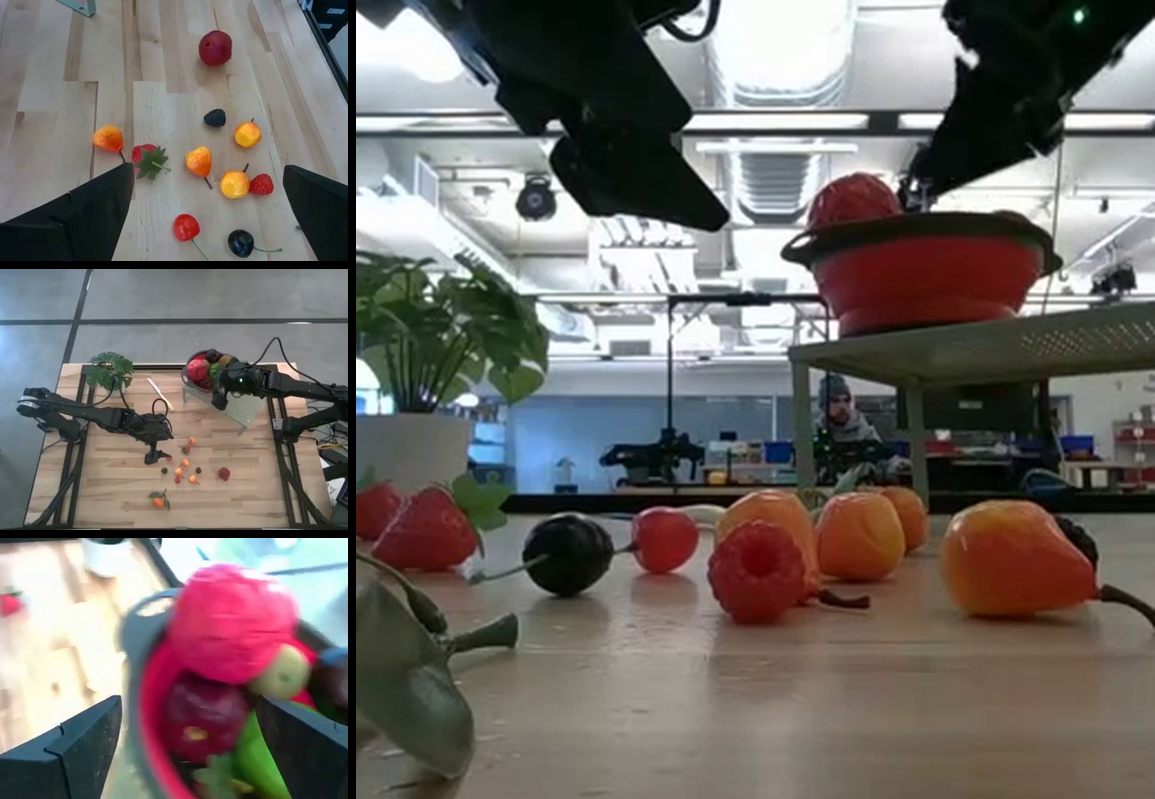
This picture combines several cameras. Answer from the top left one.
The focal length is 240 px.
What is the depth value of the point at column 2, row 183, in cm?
24.1 cm
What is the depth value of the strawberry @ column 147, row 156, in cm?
23.8 cm
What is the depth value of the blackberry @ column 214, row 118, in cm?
28.3 cm
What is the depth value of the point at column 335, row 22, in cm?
57.8 cm
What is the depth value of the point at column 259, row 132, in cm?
27.1 cm
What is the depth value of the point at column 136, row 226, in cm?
23.5 cm
